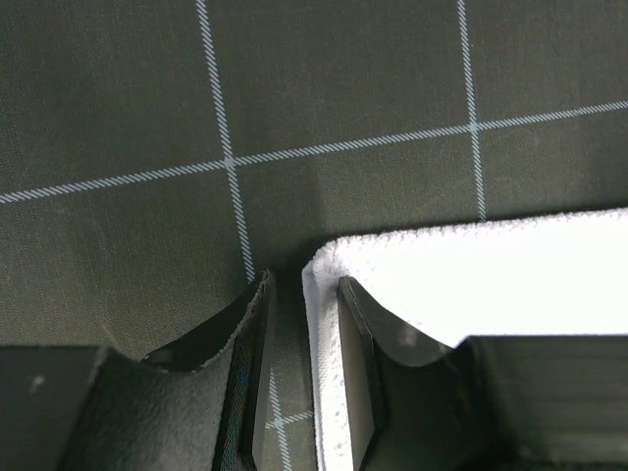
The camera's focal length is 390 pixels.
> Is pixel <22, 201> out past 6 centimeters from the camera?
Yes.
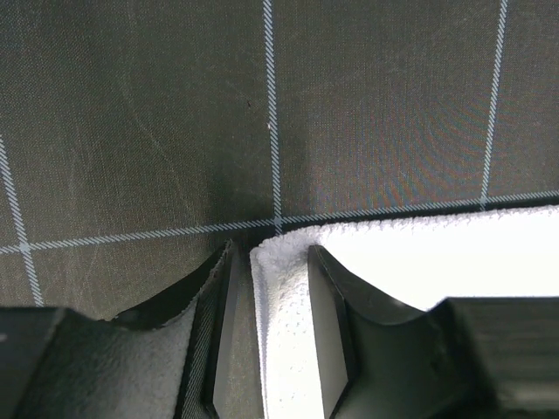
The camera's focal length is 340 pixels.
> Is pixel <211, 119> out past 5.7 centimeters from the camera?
Yes.
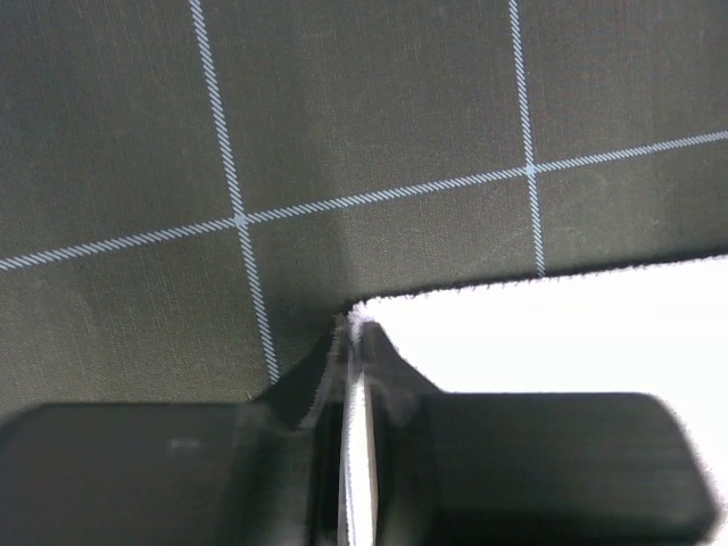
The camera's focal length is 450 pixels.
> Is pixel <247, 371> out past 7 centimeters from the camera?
Yes.
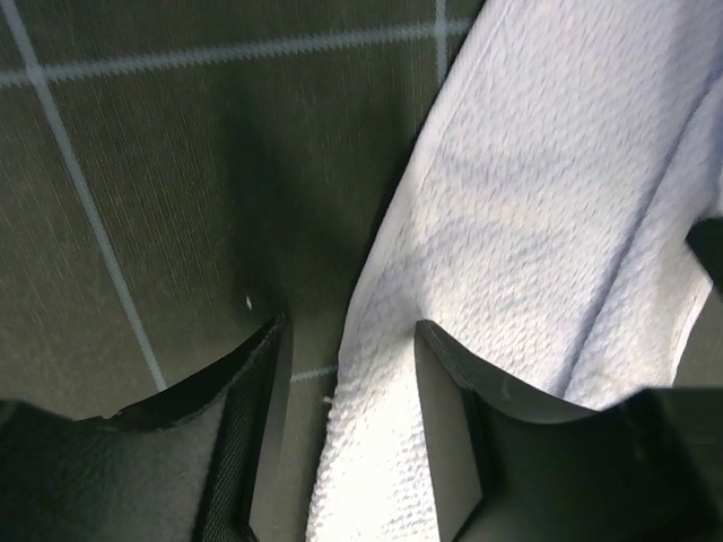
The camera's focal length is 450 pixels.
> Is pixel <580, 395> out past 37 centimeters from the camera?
No.
